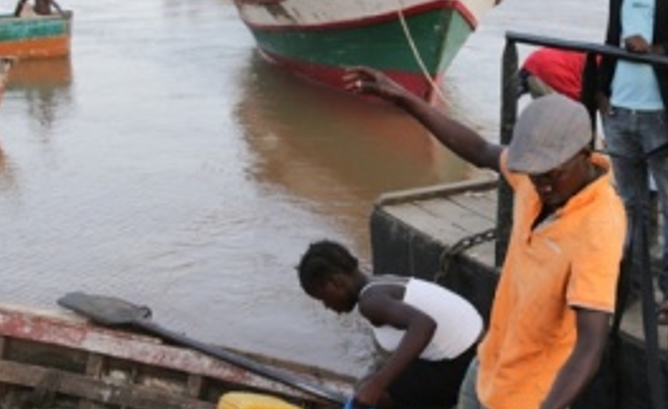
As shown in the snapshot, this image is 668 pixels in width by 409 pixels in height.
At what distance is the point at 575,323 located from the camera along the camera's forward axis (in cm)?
255

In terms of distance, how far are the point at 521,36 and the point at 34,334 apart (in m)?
2.43

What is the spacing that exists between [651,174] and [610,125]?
27 centimetres

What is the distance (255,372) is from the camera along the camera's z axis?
4.26m

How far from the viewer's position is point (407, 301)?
11.3 feet

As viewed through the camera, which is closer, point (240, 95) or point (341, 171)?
point (341, 171)

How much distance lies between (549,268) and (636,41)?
5.44ft

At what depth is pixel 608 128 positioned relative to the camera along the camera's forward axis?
4.36 m

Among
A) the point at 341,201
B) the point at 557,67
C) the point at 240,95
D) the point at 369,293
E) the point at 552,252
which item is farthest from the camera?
the point at 240,95

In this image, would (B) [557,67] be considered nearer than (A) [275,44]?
Yes

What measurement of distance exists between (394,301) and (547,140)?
1.08 meters

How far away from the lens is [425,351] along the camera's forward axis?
357 cm

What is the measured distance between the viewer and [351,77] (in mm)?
3705

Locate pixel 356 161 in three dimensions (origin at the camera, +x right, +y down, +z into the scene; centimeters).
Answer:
(26, -47, 1138)

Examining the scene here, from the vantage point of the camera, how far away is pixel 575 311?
97.2 inches

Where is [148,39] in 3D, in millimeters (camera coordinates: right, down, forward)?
(-3713, -3380, 21954)

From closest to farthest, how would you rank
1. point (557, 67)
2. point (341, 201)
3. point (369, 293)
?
point (369, 293), point (557, 67), point (341, 201)

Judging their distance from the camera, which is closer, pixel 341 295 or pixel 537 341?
pixel 537 341

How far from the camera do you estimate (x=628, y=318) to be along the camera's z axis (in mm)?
4149

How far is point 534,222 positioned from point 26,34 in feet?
48.6

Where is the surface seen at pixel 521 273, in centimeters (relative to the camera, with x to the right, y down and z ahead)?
(48, 18, 266)

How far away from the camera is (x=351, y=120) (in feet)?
44.4

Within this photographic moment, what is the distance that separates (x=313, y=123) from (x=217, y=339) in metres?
7.01
